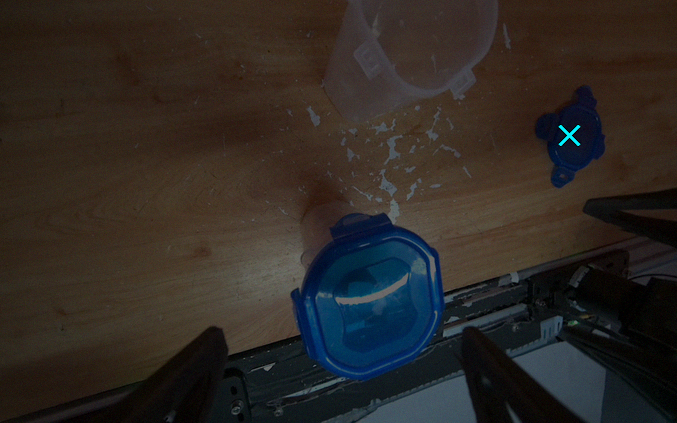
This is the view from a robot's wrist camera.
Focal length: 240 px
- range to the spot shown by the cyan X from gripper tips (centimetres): 40.8
